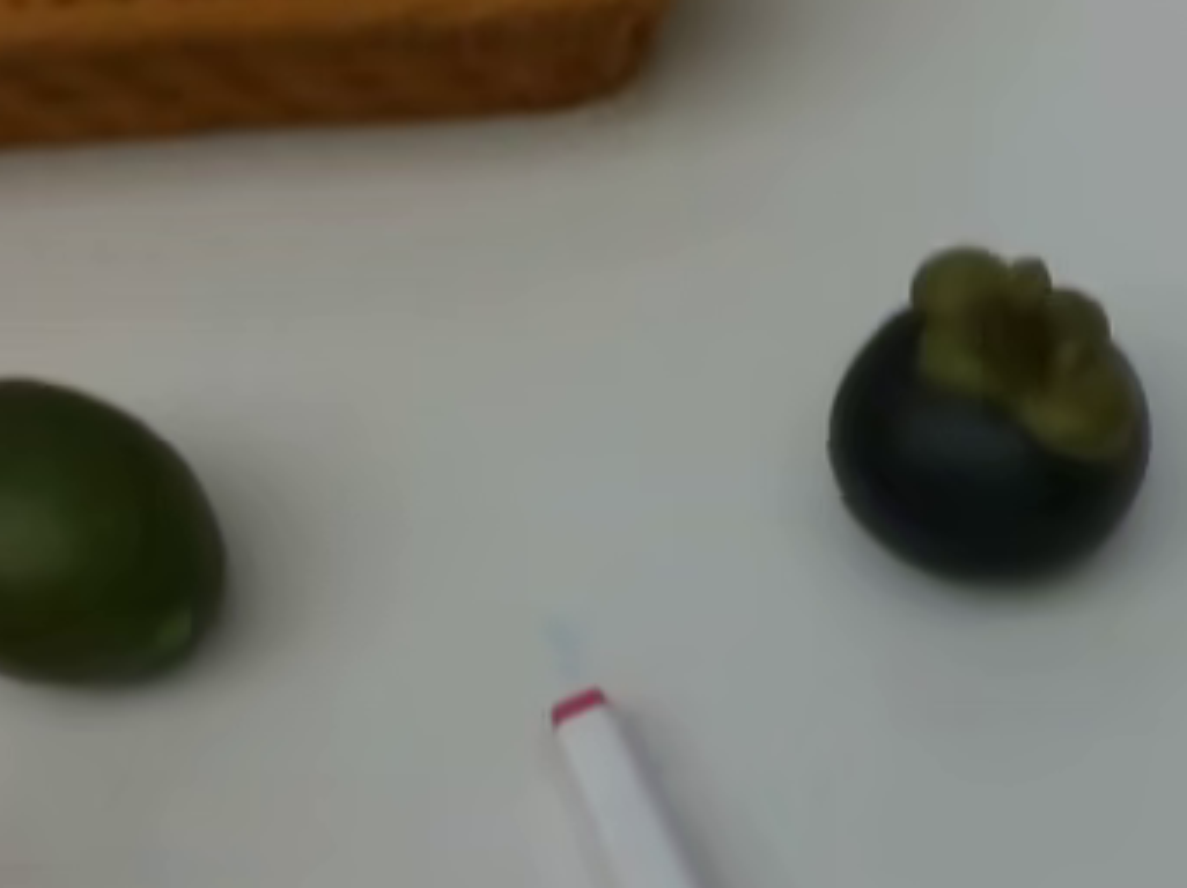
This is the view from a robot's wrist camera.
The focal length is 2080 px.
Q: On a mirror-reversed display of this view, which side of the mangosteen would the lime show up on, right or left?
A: right
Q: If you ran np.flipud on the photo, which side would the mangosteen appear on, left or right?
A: right
